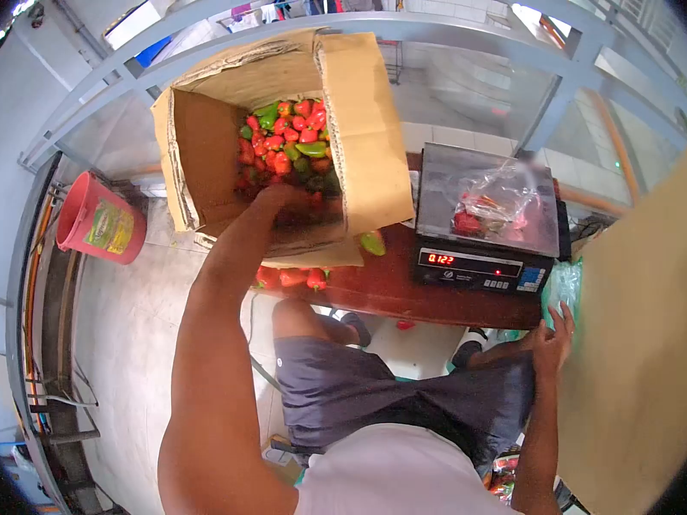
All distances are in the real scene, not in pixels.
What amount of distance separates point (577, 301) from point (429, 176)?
49.5 centimetres

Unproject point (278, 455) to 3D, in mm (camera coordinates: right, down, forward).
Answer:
(-235, 728, 744)

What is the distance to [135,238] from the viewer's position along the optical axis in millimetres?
1293

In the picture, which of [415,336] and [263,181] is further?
[415,336]

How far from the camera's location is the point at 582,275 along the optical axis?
450 millimetres

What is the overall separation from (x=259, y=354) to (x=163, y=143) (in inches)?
36.01

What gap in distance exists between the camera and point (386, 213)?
37.4 cm

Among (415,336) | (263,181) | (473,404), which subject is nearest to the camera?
(473,404)

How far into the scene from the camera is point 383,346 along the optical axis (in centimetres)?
99.1

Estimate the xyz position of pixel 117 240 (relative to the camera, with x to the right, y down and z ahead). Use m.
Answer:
(-1.335, -0.078, 1.130)

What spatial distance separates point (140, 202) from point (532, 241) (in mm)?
2105

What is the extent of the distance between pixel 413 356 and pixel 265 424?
0.713 m

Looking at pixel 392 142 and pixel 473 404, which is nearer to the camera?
pixel 392 142

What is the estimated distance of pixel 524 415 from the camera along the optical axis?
369mm

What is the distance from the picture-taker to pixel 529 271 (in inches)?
19.43

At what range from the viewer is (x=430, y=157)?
535 mm

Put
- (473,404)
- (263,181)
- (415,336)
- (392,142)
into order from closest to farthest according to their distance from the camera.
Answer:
(392,142) < (473,404) < (263,181) < (415,336)

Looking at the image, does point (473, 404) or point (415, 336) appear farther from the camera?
point (415, 336)

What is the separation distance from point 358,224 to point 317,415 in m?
0.377

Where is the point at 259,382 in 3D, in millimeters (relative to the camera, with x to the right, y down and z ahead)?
(-361, 545, 1019)

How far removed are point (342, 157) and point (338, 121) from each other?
4.9cm

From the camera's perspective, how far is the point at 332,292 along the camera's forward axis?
0.615 meters

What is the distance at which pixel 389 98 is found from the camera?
31.8 centimetres
